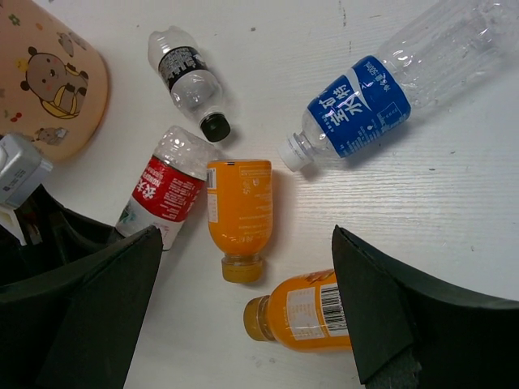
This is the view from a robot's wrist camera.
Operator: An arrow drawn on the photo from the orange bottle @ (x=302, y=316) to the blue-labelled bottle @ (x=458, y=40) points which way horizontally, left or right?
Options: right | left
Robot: right
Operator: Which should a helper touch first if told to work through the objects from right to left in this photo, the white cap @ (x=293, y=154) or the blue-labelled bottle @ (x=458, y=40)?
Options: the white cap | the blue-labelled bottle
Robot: the blue-labelled bottle
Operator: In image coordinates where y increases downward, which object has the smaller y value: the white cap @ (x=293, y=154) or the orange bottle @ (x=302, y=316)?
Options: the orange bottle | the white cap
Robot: the white cap
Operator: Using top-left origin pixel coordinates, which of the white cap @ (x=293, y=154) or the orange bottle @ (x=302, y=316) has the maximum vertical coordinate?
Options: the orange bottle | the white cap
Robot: the orange bottle
